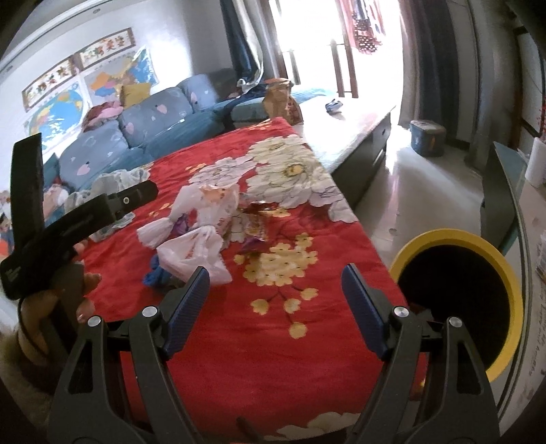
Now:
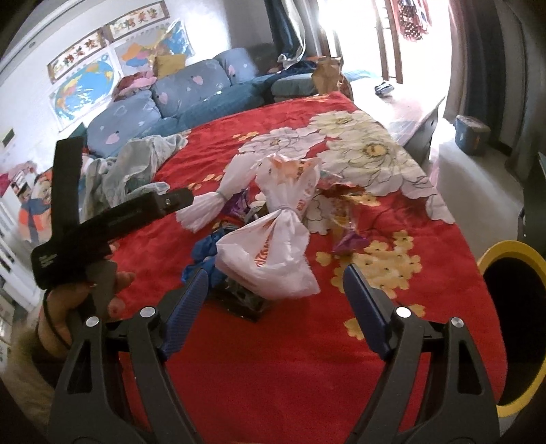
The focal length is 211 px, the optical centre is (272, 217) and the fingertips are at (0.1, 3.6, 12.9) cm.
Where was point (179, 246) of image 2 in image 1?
[142, 260]
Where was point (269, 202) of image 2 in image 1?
[199, 221]
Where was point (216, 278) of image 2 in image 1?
[165, 277]
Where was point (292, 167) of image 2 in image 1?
[216, 194]
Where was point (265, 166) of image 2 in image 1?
[198, 195]
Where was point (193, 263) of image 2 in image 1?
[151, 270]
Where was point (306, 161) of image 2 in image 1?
[227, 188]
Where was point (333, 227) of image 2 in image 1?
[246, 236]
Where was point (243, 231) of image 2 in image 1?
[176, 240]
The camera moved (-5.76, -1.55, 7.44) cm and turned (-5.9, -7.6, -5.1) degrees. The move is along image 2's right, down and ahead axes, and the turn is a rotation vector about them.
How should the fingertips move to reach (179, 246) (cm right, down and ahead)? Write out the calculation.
Same point in image 1: (142, 260)
Lens distortion: too large to triangulate
Depth: about 24.8 cm
Right of the camera: about -11.9 cm
Down from the camera: about 3.6 cm
From the fingertips = (right, down, depth) - fingertips = (-11.9, 3.6, 24.8) - (0.1, 3.6, 12.9) = (-12.0, 0.0, 11.9) cm
Between the fingers? no
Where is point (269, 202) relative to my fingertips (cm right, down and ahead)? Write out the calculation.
Same point in image 1: (199, 221)
Lens distortion: too large to triangulate
Depth: about 20.7 cm
Right of the camera = (x - centre x) * depth / focal length = (269 - 272) * 20.7 / 211 = -0.3 cm
Down from the camera = (y - centre y) * depth / focal length = (202 - 217) * 20.7 / 211 = -1.5 cm
From the fingertips = (right, down, depth) - fingertips = (-0.3, -1.5, 20.7) - (0.1, 3.6, 12.9) = (-0.4, -5.1, 7.8) cm
Between the fingers? no
